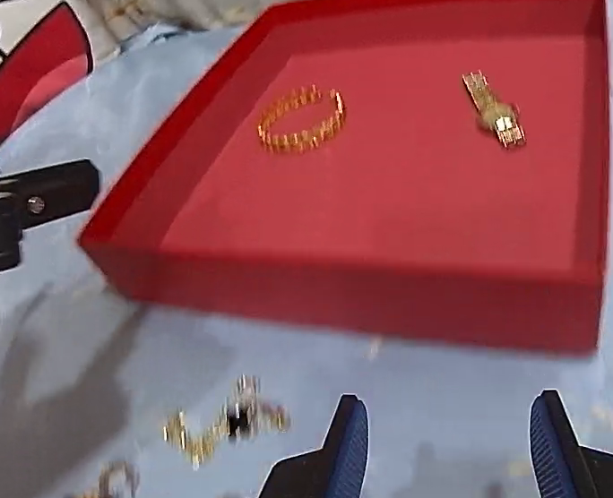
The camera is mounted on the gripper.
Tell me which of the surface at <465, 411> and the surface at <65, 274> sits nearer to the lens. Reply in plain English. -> The surface at <465, 411> is nearer.
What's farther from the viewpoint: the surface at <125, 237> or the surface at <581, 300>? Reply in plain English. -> It would be the surface at <125, 237>.
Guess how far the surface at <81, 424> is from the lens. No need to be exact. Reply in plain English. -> Around 0.24 m.
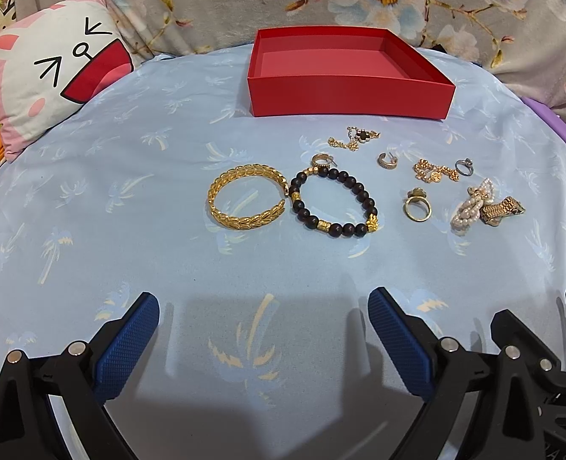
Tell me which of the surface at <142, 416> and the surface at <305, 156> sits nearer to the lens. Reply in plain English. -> The surface at <142, 416> is nearer.
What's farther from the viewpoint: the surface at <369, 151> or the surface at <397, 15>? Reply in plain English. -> It would be the surface at <397, 15>.
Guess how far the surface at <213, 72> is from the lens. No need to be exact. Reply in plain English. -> Around 0.37 m.
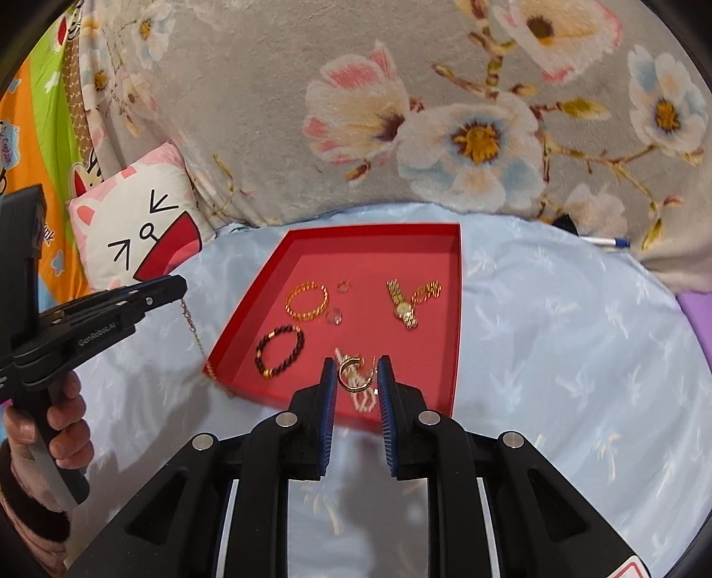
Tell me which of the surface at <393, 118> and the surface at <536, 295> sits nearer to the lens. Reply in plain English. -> The surface at <536, 295> is nearer.
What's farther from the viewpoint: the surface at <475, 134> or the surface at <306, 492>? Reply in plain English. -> It would be the surface at <475, 134>.
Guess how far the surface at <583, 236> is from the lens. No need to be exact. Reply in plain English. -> Around 0.33 m.
